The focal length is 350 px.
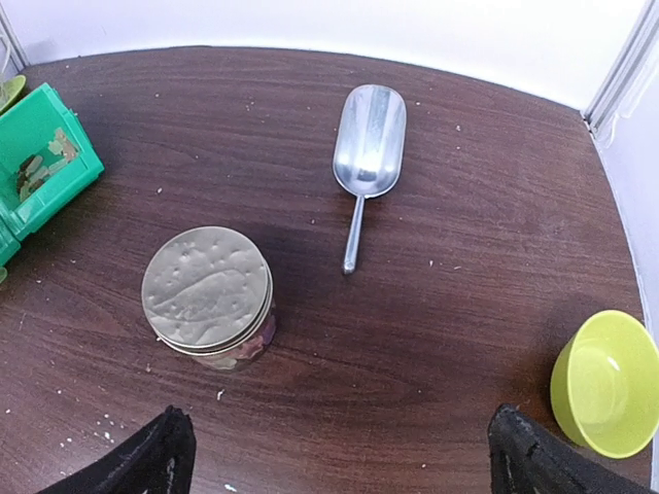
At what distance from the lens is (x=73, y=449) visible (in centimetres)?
18.9

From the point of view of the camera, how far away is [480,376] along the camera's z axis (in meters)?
0.24

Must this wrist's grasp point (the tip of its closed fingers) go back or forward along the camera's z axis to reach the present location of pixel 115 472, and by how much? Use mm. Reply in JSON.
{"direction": "back", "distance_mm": 38}

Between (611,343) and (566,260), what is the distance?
3.83 inches

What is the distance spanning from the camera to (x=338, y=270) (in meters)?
0.28

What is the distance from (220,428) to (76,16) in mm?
732

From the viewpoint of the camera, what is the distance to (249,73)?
1.384 ft

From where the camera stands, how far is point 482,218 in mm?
312

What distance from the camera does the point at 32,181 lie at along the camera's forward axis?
0.31 meters

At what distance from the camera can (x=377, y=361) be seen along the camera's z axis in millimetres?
243

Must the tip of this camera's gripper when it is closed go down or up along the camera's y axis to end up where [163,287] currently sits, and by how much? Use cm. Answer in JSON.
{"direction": "up", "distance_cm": 2.8}

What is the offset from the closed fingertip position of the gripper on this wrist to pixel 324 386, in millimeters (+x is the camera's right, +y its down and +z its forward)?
(-9, 46, 141)

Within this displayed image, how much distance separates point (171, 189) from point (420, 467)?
0.33 metres

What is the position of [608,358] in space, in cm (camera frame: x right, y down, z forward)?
(23.6, 9.8, 22.6)

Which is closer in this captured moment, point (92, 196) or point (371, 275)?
point (371, 275)

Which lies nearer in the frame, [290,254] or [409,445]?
[409,445]

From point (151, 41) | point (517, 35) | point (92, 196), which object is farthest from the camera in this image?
point (151, 41)

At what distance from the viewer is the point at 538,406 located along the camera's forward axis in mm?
224

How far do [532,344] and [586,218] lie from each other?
0.18 meters

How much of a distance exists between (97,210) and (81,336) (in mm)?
134

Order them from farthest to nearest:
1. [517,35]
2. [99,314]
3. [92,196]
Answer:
[517,35], [92,196], [99,314]

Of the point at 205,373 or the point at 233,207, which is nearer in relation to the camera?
the point at 205,373

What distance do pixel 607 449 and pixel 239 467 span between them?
25.7cm

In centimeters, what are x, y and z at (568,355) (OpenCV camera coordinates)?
(16.3, 7.7, 19.7)

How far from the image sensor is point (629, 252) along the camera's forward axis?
0.30m

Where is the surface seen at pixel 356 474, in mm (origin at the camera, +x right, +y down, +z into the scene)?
(15, 156, 201)

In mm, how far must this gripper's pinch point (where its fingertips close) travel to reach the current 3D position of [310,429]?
146
